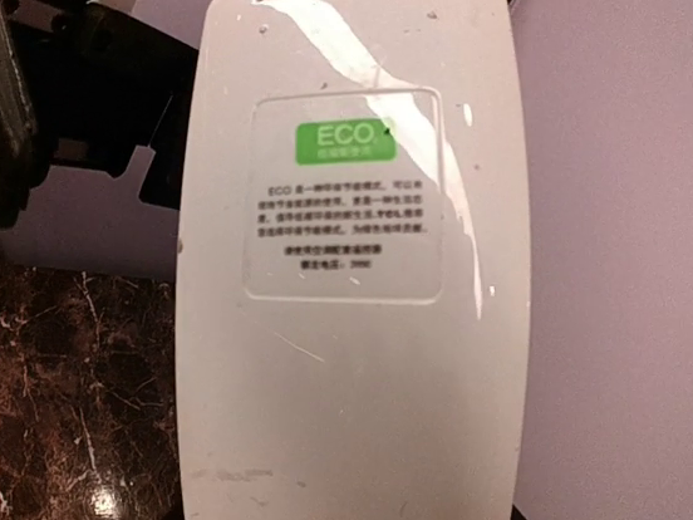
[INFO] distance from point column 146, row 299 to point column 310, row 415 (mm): 652
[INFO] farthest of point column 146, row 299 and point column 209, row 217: point column 146, row 299
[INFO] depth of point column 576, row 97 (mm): 577
